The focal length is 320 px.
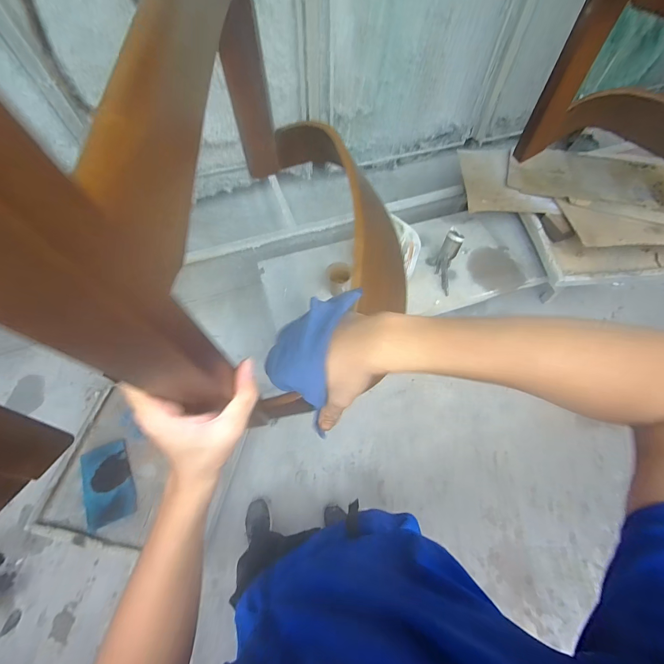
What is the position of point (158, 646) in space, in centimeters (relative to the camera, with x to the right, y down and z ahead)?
(-16.9, 30.7, 33.3)

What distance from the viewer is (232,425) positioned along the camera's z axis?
0.296m

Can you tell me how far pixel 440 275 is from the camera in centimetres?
145.7

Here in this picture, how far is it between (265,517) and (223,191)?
1.719 meters

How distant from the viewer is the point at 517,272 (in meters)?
1.542

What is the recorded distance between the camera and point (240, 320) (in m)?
1.843

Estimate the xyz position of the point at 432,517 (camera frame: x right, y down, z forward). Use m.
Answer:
(0.420, 0.772, 1.356)

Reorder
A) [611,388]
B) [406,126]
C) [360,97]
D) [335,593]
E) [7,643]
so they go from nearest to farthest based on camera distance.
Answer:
[611,388]
[335,593]
[7,643]
[360,97]
[406,126]

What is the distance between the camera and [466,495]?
4.592ft

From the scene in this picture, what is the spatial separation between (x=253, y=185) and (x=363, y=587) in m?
2.131

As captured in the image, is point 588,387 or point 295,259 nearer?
point 588,387

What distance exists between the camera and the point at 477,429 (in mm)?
1537

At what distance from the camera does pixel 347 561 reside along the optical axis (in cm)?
44.5

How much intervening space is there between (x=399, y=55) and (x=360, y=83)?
21.6 centimetres

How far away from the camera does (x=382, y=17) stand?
1.397 metres

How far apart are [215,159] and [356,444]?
5.261ft

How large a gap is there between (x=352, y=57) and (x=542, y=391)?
184.5cm

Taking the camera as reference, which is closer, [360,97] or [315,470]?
[315,470]

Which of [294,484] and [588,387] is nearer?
[588,387]

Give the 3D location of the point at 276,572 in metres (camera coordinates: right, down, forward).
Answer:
(-0.094, 0.410, 0.569)

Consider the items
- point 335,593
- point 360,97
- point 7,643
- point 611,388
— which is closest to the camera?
point 611,388

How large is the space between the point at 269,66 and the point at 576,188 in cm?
156.9

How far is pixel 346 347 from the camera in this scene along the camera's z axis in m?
0.303
